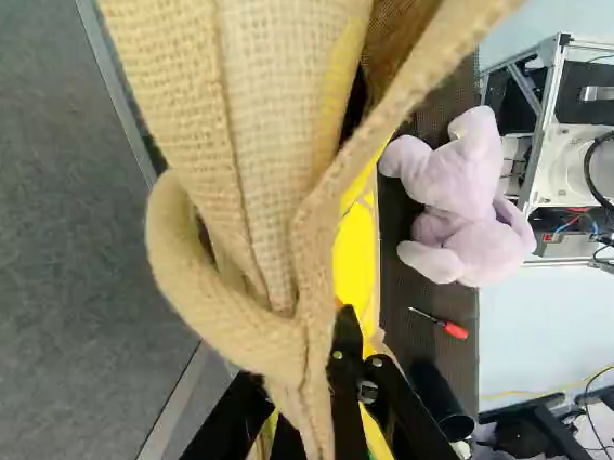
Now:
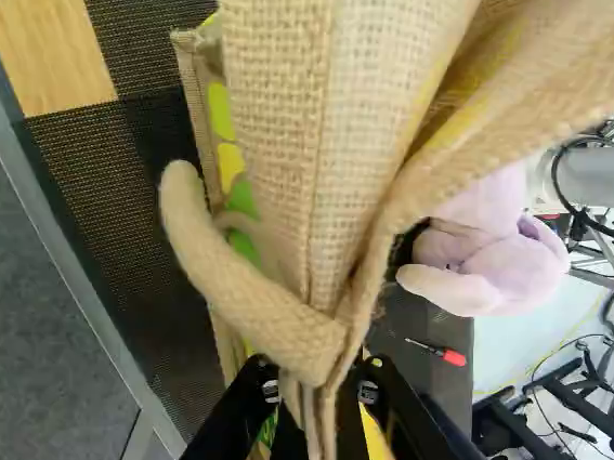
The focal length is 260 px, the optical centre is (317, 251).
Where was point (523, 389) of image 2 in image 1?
[576, 398]
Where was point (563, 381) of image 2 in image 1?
out of view
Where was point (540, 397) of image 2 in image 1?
[594, 409]
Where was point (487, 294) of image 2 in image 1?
[454, 265]
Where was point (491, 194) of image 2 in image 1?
[460, 185]
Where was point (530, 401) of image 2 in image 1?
[583, 412]
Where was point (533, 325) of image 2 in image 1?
[593, 330]
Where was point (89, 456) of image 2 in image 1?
[179, 339]
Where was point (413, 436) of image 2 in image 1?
on the gripper
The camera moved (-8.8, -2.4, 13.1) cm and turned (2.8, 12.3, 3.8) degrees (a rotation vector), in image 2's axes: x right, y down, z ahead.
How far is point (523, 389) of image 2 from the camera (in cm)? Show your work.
In image 1: (576, 398)
Lens distortion: too large to triangulate
Estimated depth ≈ 189.2 cm
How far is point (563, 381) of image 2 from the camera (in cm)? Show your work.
In image 1: out of view, so can't triangulate
Estimated depth ≈ 196.5 cm
